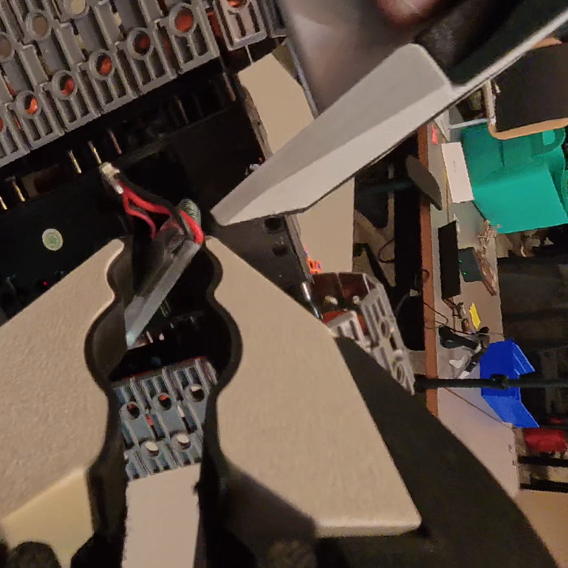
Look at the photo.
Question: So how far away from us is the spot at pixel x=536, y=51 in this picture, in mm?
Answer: Relative to the camera, the spot at pixel x=536, y=51 sits at a depth of 1965 millimetres.

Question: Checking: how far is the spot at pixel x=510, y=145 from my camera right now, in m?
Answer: The spot at pixel x=510, y=145 sits 2.096 metres from the camera.

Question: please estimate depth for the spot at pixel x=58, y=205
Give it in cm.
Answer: From where the picture was taken, the spot at pixel x=58, y=205 is about 14.6 centimetres away.

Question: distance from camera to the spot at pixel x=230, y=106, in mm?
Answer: Looking through the camera, the spot at pixel x=230, y=106 is about 139 millimetres away.

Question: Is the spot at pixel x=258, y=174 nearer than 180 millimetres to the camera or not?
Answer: yep

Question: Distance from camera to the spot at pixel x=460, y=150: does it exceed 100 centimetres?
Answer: yep

